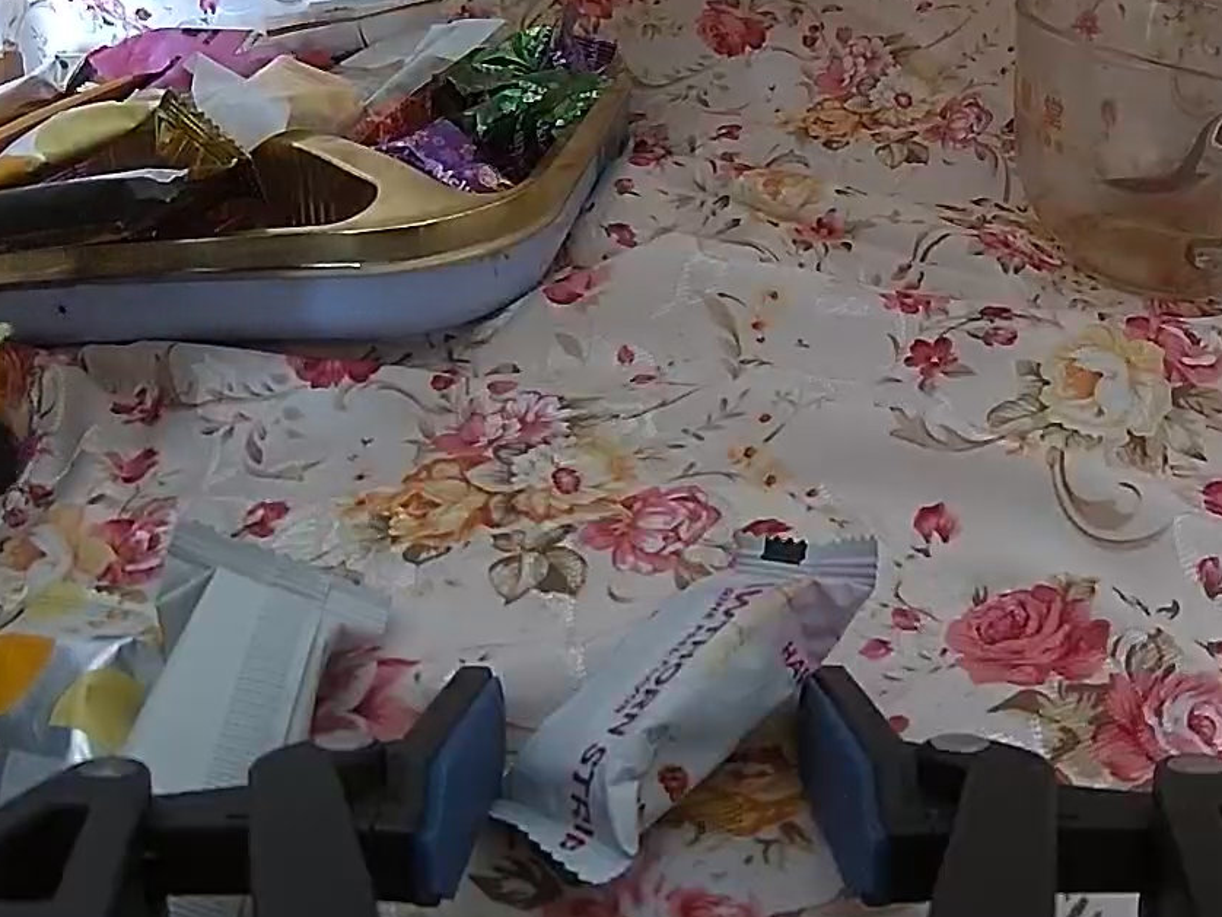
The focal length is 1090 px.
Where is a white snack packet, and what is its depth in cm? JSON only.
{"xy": [671, 700], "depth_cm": 12.8}
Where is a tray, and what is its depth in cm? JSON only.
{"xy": [371, 252], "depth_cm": 24.4}
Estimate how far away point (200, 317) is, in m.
0.255
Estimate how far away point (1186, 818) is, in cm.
7.6
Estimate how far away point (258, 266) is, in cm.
24.4
